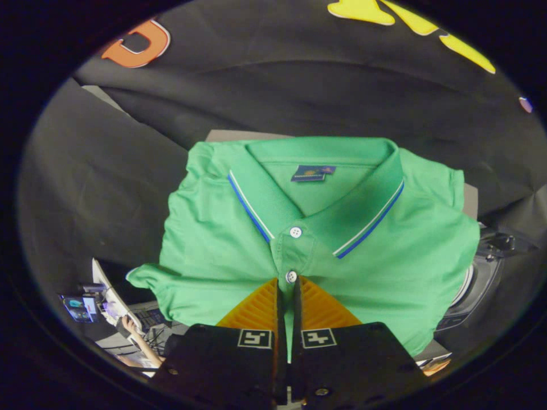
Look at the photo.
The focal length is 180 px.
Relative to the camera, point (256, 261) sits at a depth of 0.163 m.
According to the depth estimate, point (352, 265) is 0.137 m from the camera.
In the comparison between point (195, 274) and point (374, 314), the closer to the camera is point (374, 314).
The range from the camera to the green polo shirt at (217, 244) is 0.179 m.
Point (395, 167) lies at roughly 0.140 m from the camera.
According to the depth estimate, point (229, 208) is 0.188 m from the camera.
